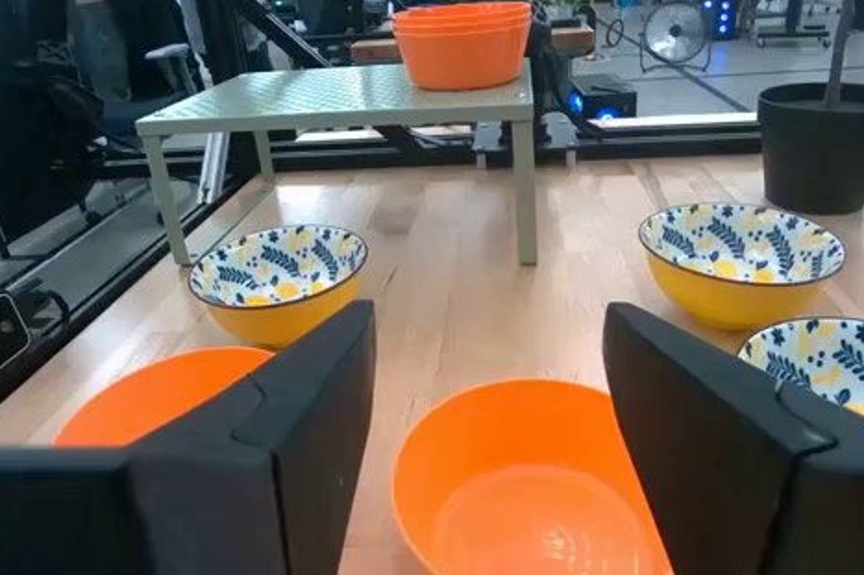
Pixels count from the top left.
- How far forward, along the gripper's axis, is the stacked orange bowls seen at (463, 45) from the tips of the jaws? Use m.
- About 0.403 m along the axis.
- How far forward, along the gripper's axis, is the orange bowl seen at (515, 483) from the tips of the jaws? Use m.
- About 0.130 m along the axis.
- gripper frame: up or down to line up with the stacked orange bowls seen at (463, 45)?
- It's up in the gripper's frame.
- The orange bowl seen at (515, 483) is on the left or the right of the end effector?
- Right for the orange bowl seen at (515, 483).
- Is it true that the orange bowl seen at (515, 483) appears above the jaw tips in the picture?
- No.
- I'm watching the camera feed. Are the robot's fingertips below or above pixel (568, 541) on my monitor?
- In the photo, the robot's fingertips are above pixel (568, 541).
